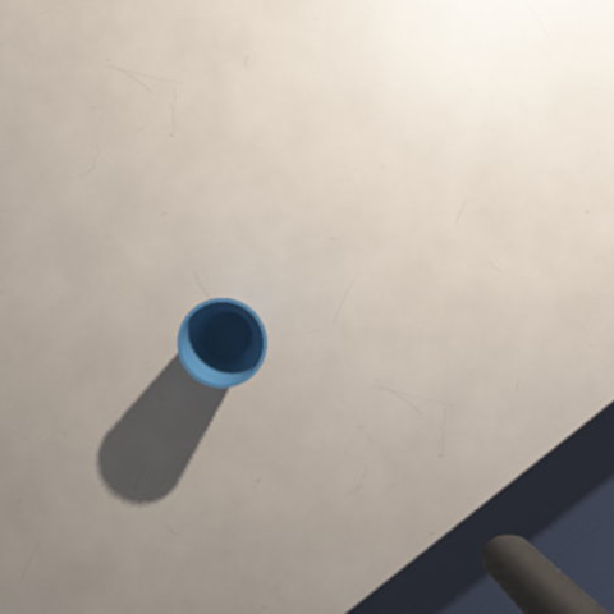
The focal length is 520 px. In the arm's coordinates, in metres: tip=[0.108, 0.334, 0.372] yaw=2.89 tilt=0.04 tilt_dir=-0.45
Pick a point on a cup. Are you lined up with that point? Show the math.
Cup: at (221, 343)
Where the gripper would land: (254, 360)
Gap right in the image ~ -0.031 m
Gap up in the image ~ 0.009 m
Image right, in the arm's axes = (cos(yaw), sin(yaw)) = (cos(2.89), sin(2.89)) = (-0.969, 0.249)
Image up, in the arm's axes = (-sin(yaw), cos(yaw)) = (-0.249, -0.969)
Move = gap right * image right + gap up * image up = -0.031 * (-0.969, 0.249) + 0.009 * (-0.249, -0.969) = (0.028, -0.016) m
New position = tip + move = (0.108, 0.334) + (0.028, -0.016) = (0.136, 0.318) m
Length of the move = sqrt(0.028**2 + (-0.016)**2) = 0.032 m
Lined up (within 0.02 m)? 0.032 >= 0.02, so no
